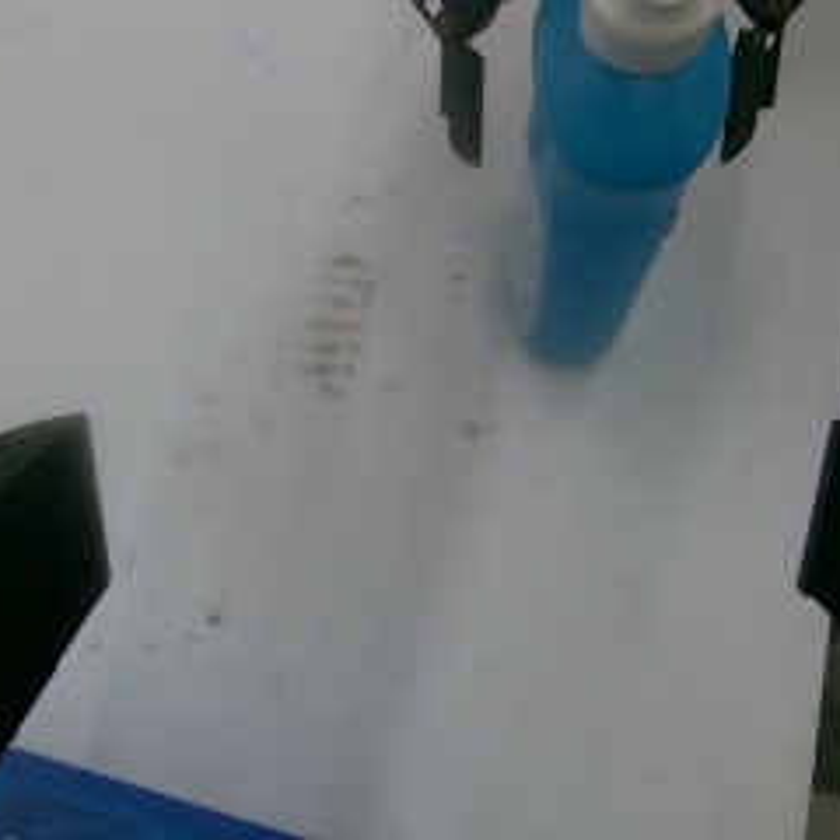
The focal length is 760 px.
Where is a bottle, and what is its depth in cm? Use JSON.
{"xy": [628, 54], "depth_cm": 18.2}
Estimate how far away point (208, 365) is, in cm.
37.3
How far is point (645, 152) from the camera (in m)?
0.199
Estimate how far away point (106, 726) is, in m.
0.338
